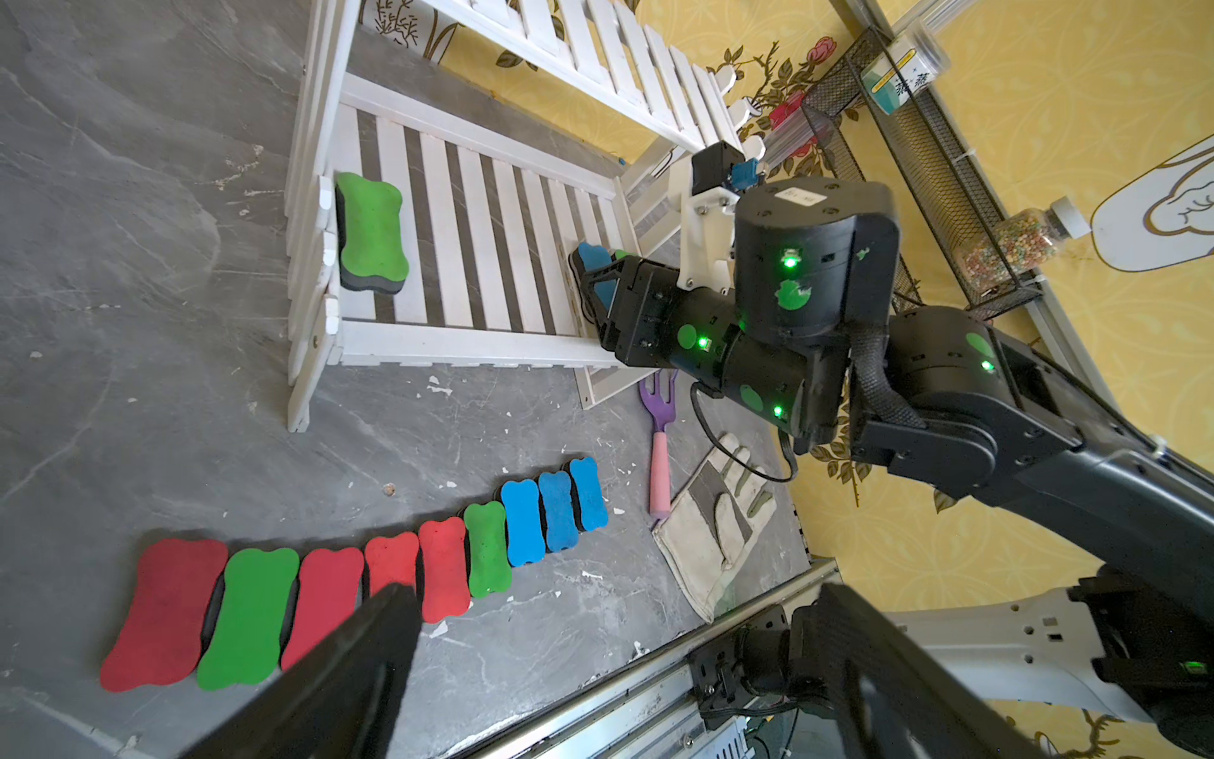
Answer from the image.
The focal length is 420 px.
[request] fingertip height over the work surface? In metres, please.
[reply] 0.309 meters
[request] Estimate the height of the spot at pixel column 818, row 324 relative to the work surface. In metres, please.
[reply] 0.324 meters
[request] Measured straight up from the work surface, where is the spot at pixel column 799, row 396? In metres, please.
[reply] 0.297 meters
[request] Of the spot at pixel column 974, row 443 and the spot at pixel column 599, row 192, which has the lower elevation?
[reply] the spot at pixel column 599, row 192
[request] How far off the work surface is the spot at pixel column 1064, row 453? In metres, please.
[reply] 0.377 meters
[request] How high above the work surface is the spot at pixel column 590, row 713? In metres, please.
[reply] 0.000 meters
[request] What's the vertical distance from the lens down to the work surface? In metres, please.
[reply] 0.394 meters
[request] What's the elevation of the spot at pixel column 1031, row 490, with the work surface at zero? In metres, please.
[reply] 0.359 meters
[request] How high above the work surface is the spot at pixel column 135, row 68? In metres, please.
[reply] 0.000 meters
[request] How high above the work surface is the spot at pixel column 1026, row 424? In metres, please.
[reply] 0.371 meters
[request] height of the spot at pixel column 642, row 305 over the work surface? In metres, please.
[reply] 0.230 meters
